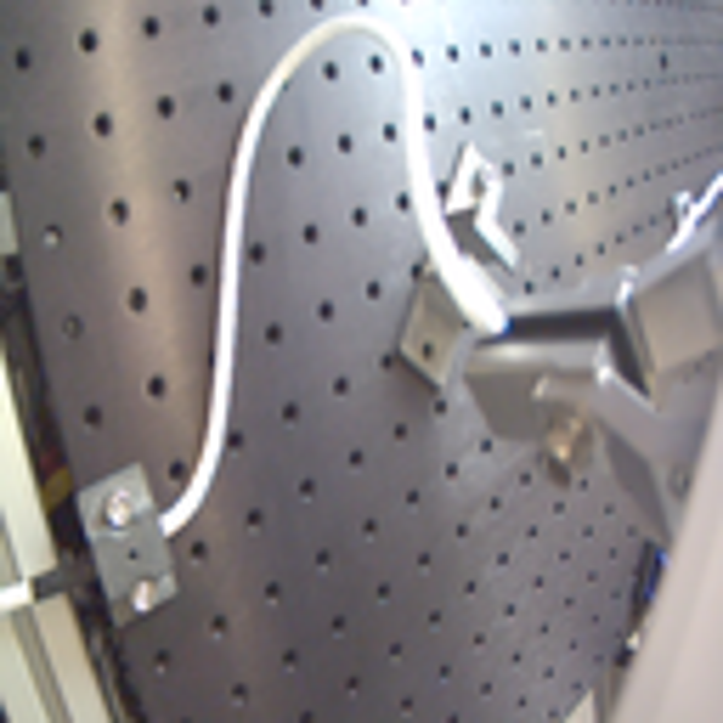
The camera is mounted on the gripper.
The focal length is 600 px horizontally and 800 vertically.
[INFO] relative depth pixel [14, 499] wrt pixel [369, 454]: -80 mm
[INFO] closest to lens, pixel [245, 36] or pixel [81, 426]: Pixel [81, 426]
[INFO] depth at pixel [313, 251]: 242 mm
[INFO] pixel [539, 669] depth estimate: 328 mm
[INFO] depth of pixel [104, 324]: 195 mm
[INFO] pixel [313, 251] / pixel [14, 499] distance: 137 mm
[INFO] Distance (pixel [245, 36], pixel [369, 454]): 143 mm
